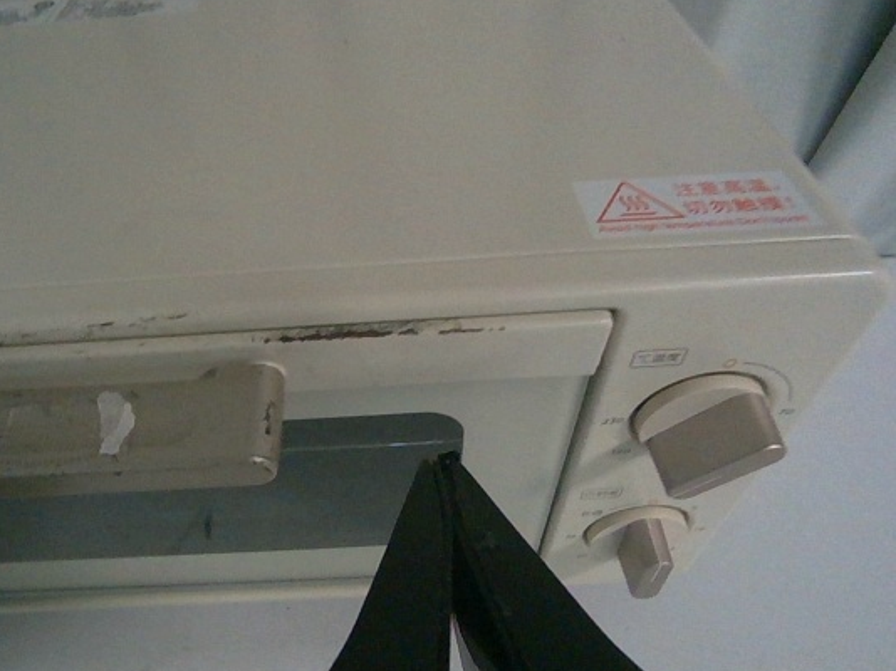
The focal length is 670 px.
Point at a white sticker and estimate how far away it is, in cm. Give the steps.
Location: (695, 205)
Opposite edges: (585, 208), (804, 200)
Apparent size = √((804 - 585)² + (208 - 200)²) = 219 px
Real size ≈ 5.3 cm
Depth = focal length × real size / apparent size = 670 × 5.3 / 219 = 16.2 cm
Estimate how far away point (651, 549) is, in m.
0.210
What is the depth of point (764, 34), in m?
0.299
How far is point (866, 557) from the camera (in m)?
0.293
